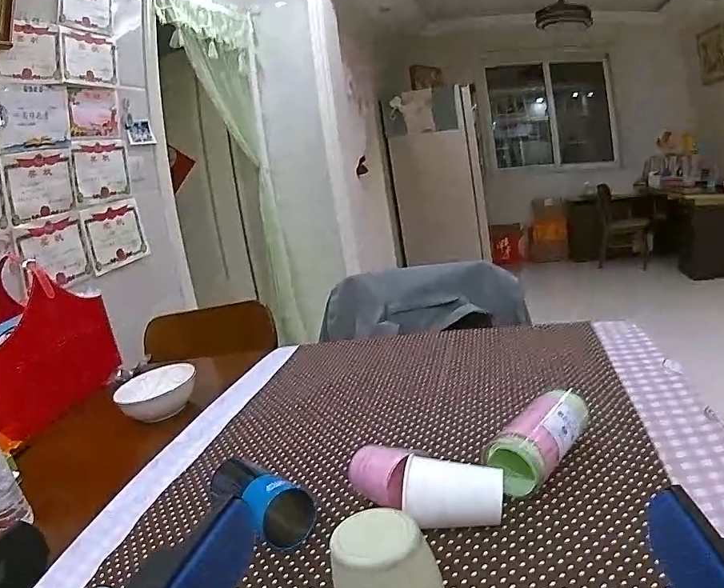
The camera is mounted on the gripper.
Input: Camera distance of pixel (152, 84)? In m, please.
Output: about 1.670 m
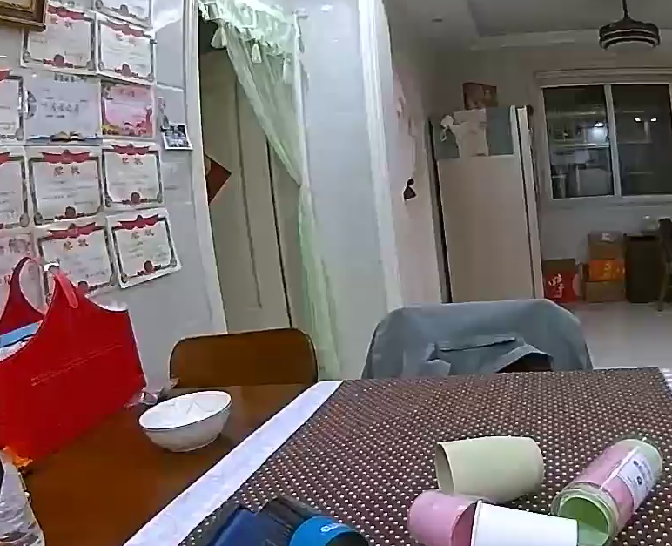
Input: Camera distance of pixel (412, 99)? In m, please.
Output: about 3.502 m
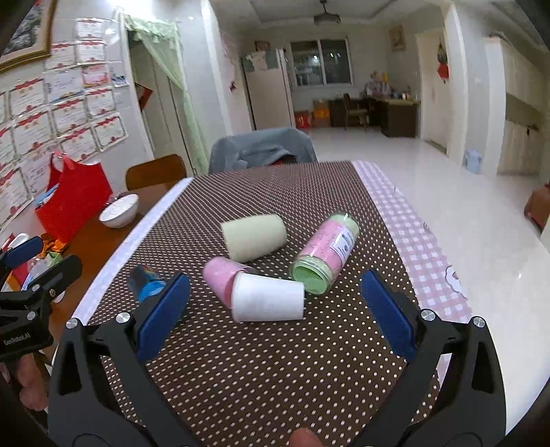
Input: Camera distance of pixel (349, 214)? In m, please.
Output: about 0.448 m
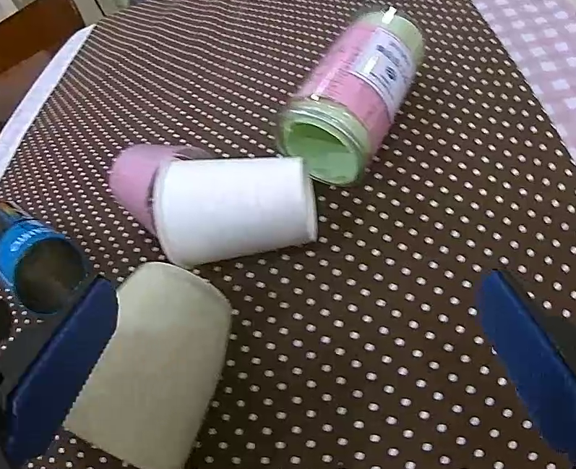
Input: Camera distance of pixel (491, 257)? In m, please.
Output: about 0.236 m
